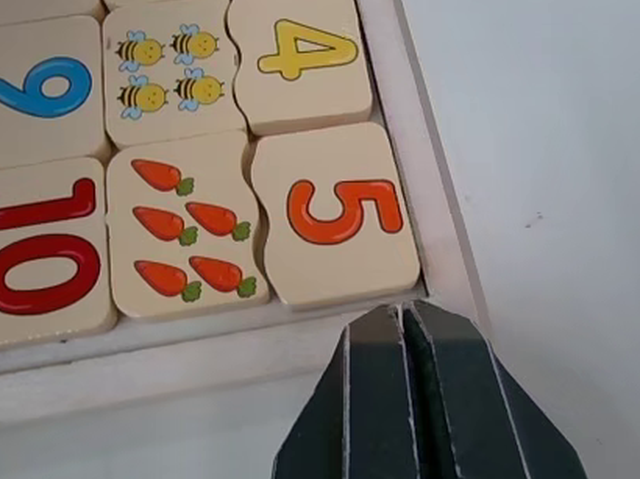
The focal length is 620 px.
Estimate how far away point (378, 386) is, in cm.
7.2
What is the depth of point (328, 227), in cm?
11.7
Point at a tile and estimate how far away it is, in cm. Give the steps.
Position in the image: (339, 245)
Edges: (268, 225), (404, 205)
Apparent size = sqrt((404 - 268)**2 + (225 - 205)**2) = 137 px
True size ~ 2.6 cm
Distance from the camera = focal length * true size / apparent size = 620 * 2.6 / 137 = 11.8 cm
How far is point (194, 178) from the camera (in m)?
0.12
